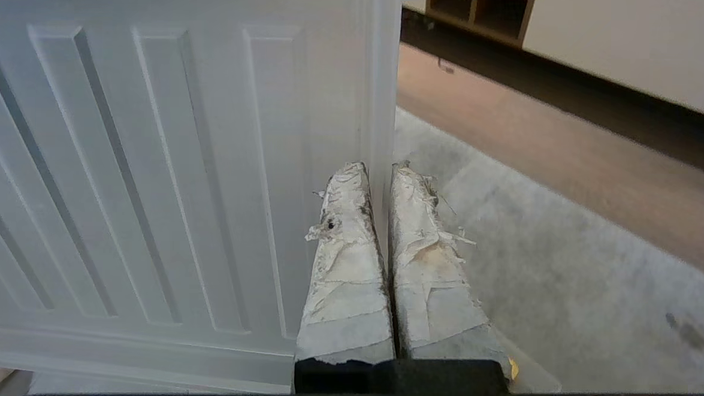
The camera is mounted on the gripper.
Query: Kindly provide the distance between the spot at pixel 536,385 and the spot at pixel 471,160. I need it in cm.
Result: That's roughly 58.0 cm.
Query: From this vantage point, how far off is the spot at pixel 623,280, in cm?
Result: 79.3 cm.
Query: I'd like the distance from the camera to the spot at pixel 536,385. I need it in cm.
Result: The spot at pixel 536,385 sits about 62.2 cm away.
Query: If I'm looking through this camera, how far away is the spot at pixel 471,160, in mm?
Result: I'd estimate 1038 mm.
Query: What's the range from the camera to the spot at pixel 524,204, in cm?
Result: 93.0 cm, roughly.
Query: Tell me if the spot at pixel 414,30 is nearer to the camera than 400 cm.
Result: Yes
